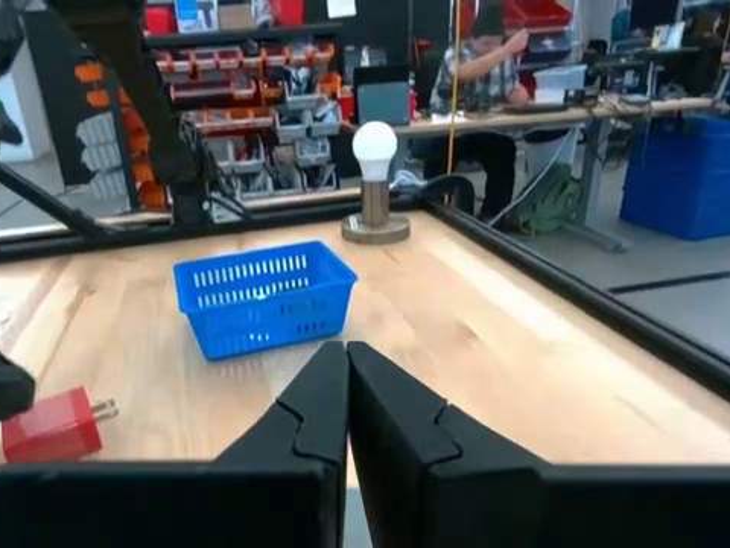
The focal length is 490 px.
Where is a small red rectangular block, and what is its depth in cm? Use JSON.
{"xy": [52, 434], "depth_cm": 32.2}
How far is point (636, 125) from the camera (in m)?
2.982
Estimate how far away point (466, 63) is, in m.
2.595
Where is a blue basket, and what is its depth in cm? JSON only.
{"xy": [244, 318], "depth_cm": 42.4}
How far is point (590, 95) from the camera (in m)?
2.660
